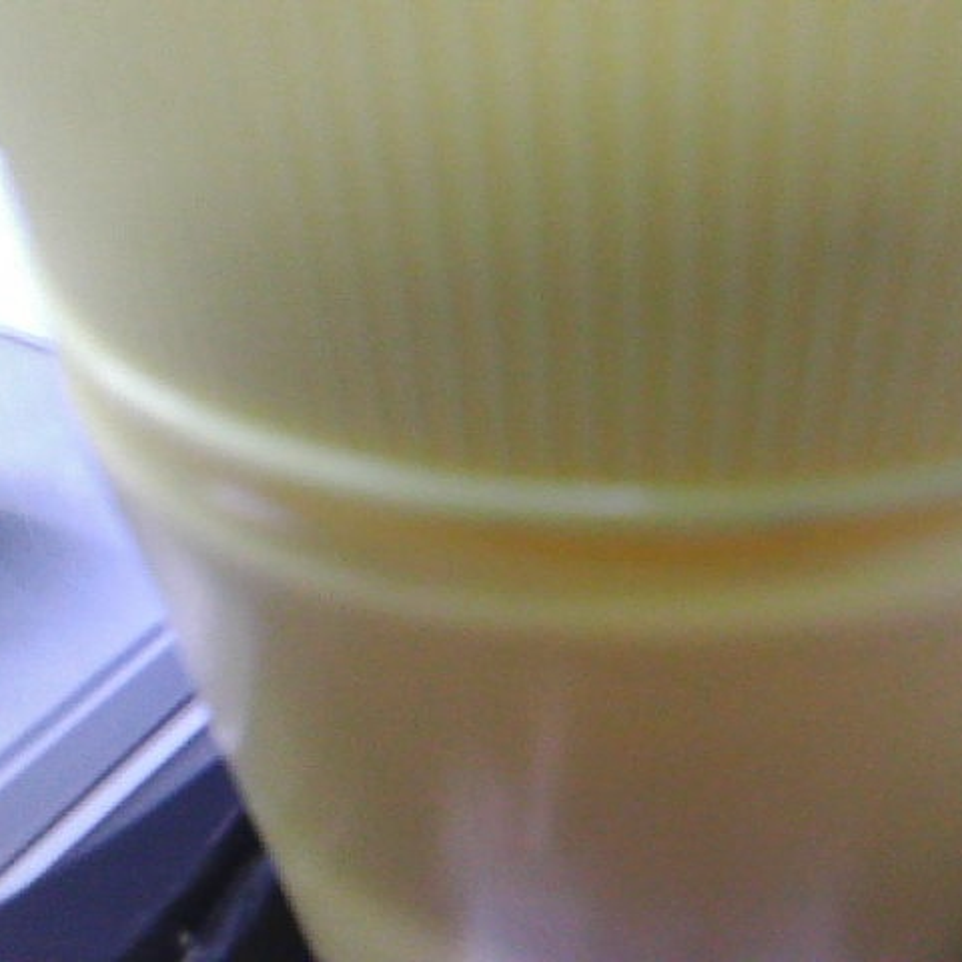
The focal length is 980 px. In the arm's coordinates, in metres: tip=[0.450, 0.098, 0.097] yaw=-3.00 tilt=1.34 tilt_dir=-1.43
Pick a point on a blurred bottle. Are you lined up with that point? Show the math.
Blurred bottle: at (624, 484)
Going straight down, the gripper lands at: (642, 728)
Offset right in the picture ≈ -0.002 m
Offset up in the picture ≈ 0.022 m
Picture right, in the arm's axes = (cos(yaw), sin(yaw)) = (cos(-3.00), sin(-3.00)) = (-0.990, -0.141)
Picture up, in the arm's axes = (-sin(yaw), cos(yaw)) = (0.141, -0.990)
Move = offset right * picture right + offset up * picture up = -0.002 * (-0.990, -0.141) + 0.022 * (0.141, -0.990) = (0.005, -0.021) m
New position = tip + move = (0.450, 0.098) + (0.005, -0.021) = (0.455, 0.077) m
Length of the move = sqrt(0.005^2 + (-0.021)^2) = 0.022 m
Lined up (within 0.02 m)? 0.022 >= 0.02, so no
